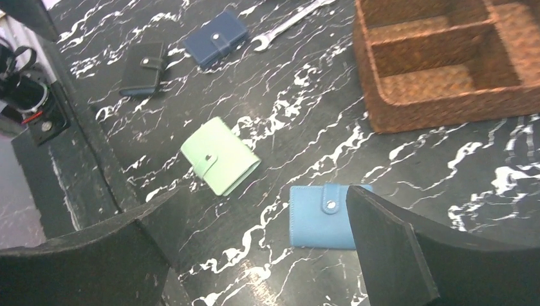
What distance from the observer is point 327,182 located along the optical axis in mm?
382

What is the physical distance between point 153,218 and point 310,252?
0.948 feet

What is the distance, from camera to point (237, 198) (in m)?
0.400

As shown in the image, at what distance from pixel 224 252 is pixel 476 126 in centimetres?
38.0

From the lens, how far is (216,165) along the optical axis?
40.3 centimetres

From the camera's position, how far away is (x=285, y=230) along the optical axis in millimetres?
371

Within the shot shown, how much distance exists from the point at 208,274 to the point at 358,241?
297mm

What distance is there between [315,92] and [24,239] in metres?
0.521

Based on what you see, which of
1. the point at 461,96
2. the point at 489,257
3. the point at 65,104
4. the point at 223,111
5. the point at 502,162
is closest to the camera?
the point at 489,257

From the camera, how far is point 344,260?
34.5cm

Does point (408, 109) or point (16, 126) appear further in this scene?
point (16, 126)

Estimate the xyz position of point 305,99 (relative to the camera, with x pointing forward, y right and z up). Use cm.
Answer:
(43.5, 5.5, 8.3)

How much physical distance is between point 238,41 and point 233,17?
0.159 ft

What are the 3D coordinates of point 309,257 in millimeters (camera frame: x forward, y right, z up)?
(354, 50, -133)

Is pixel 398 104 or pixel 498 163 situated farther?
pixel 498 163

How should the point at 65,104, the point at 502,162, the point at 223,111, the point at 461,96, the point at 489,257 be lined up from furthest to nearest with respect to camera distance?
the point at 65,104 > the point at 223,111 > the point at 502,162 > the point at 461,96 > the point at 489,257

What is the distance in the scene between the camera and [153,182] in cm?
43.6

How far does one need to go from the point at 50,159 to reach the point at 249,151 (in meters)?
0.371

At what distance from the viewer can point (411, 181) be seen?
36.2 centimetres

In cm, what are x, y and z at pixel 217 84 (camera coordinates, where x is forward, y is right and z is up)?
(47.8, -9.0, 11.6)

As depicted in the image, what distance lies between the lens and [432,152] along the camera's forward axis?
0.370m

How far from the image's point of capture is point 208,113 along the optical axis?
1.515ft

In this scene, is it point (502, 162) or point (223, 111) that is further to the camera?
point (223, 111)
